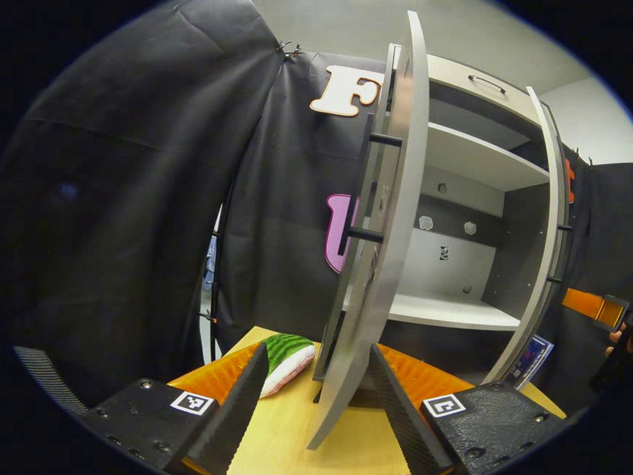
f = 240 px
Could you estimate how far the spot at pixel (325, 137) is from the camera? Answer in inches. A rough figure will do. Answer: The spot at pixel (325, 137) sits about 27 in away.
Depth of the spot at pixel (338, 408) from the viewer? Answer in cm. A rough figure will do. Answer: 16 cm.
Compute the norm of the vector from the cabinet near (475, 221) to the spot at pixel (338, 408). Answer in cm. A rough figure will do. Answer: About 71 cm apart.
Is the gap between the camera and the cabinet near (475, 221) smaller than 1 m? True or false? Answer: True.
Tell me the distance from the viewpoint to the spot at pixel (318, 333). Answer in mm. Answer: It's about 725 mm away.
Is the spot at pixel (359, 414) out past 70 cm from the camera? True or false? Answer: False.
